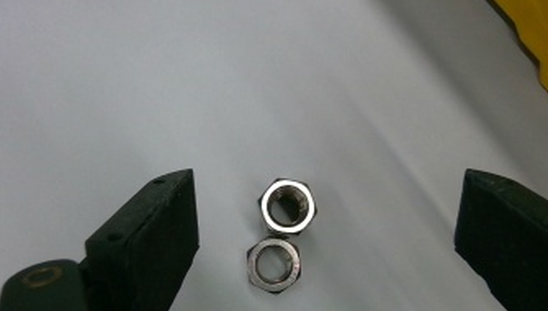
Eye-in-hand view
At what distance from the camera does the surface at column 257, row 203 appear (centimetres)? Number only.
15.6

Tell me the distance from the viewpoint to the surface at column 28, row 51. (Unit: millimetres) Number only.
168

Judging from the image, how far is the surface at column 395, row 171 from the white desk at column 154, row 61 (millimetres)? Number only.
124

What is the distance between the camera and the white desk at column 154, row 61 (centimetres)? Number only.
17.1

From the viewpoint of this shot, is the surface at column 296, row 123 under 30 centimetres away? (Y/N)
Y

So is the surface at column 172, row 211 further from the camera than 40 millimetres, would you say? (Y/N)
Y

